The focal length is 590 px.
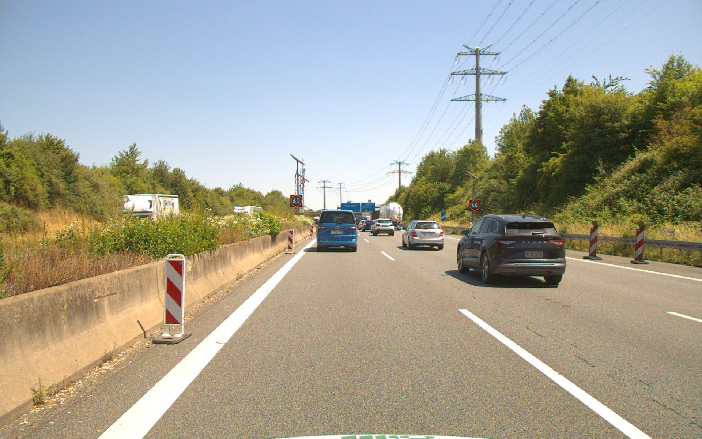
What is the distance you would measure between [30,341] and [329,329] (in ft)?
13.2

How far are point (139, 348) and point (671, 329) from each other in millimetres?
7054

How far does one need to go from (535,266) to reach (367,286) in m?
3.75

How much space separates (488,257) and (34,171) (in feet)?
172

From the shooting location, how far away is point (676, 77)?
46781 millimetres

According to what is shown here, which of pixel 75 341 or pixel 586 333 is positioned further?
pixel 586 333

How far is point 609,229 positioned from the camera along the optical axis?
28972 millimetres

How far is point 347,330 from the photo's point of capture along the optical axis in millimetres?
7969

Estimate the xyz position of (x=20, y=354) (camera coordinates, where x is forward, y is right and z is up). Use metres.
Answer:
(4.73, -2.70, -1.06)

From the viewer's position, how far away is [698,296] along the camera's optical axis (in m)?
11.9

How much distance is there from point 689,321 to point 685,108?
115ft

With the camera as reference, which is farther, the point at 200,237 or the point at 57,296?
the point at 200,237

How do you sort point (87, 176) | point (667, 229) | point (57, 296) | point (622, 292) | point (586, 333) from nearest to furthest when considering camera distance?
point (57, 296)
point (586, 333)
point (622, 292)
point (667, 229)
point (87, 176)

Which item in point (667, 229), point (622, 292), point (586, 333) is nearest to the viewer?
point (586, 333)

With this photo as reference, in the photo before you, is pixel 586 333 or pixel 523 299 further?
pixel 523 299

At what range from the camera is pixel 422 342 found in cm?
737

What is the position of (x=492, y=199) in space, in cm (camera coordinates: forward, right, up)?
(6801, 1566, 179)

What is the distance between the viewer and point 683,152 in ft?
111

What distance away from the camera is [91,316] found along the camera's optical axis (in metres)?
6.08

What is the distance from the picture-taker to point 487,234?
14722 mm

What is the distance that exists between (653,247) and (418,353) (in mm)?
21741

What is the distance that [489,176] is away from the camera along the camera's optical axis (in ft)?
240

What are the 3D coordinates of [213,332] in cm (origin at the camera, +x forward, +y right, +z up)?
(766, -186, -144)
